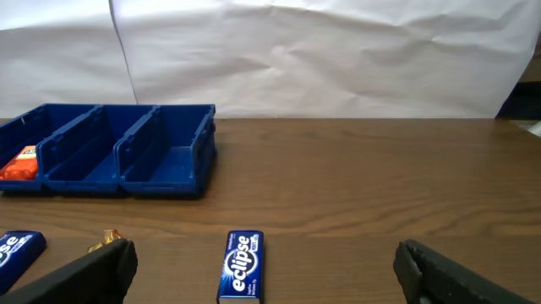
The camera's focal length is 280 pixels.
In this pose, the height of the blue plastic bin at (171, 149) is 8.4 cm.
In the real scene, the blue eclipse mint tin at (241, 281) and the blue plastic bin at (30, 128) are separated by 42.4 cm, point to point.
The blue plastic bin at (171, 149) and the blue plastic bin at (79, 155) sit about 13.5 cm from each other.
